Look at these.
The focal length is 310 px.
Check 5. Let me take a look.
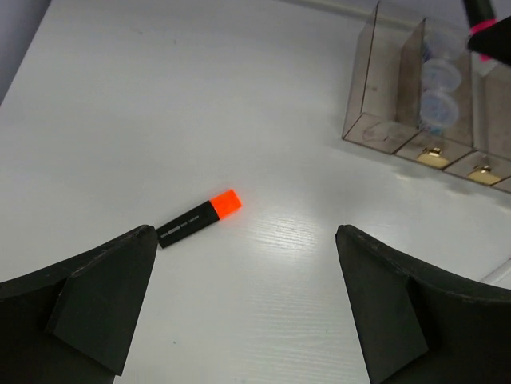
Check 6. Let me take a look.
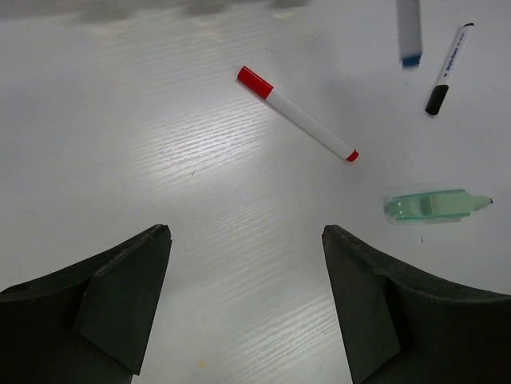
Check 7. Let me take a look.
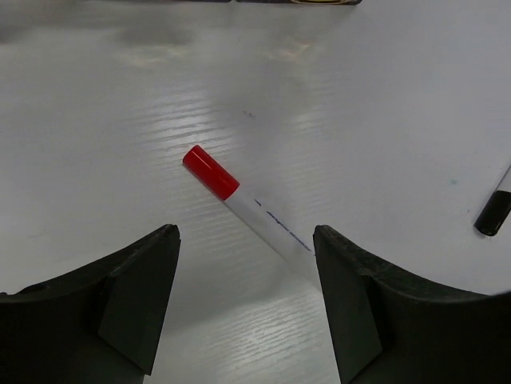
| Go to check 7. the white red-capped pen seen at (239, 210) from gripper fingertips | 20 millimetres |
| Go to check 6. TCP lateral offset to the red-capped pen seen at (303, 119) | 46 millimetres right |
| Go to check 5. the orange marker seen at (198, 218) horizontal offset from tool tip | 61 millimetres left |
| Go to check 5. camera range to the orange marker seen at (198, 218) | 356 millimetres |
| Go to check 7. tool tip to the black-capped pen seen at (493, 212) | 167 millimetres |
